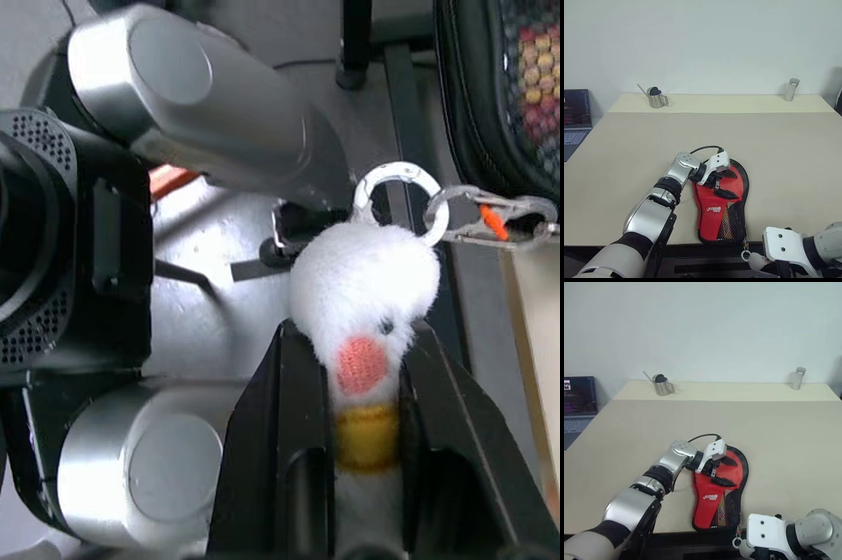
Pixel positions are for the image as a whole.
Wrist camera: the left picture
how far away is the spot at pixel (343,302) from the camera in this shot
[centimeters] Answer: about 7.6 cm
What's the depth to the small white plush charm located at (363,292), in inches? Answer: about 3.0 in
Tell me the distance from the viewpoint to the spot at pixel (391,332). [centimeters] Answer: about 7.5 cm
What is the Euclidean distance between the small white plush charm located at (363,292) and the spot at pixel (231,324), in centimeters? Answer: about 107.9 cm
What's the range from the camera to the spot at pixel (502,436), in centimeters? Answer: about 6.4 cm
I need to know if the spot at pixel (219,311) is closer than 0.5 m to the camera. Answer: no
